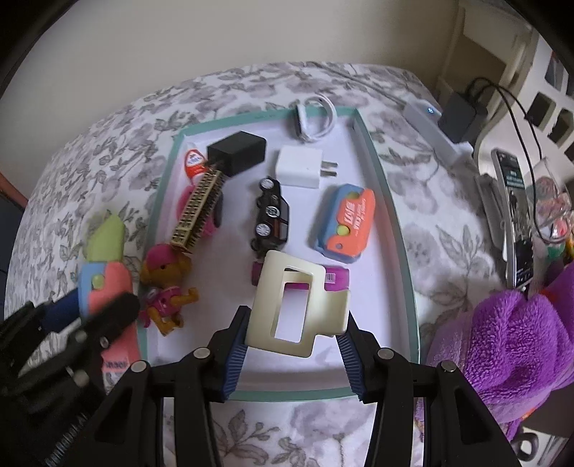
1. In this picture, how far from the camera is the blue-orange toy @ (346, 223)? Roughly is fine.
about 18 centimetres
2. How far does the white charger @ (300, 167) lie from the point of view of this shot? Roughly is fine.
about 19 centimetres
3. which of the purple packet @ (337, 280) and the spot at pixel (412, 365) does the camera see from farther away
the purple packet @ (337, 280)
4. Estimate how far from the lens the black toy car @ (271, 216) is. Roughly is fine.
about 17 centimetres
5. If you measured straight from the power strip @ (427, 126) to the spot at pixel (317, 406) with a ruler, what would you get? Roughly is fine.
about 35 centimetres
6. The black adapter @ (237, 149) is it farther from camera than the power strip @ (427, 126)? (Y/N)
N
